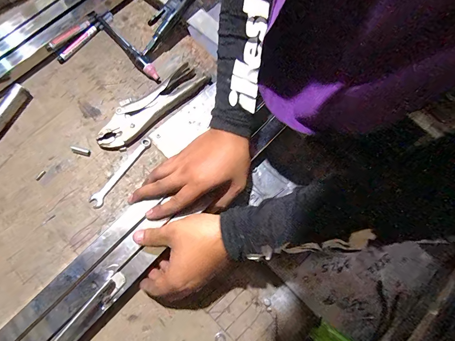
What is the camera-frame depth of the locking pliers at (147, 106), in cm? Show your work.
Edge pixels: (99, 146), (195, 71)
Physical size across the line of sight: about 21.3 cm
Size in the image = sqrt((195 - 99)^2 + (146 - 71)^2) = 122 px
Focal length: about 280 px
Depth = focal length * physical size / size in the image = 280 * 21.3 / 122 = 48.9 cm
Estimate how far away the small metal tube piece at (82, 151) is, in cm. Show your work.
Edge pixels: (70, 149), (91, 153)
Physical size across the line of sight: about 3.5 cm
Size in the image = sqrt((91 - 70)^2 + (153 - 149)^2) = 21 px
Depth = focal length * physical size / size in the image = 280 * 3.5 / 21 = 46.7 cm
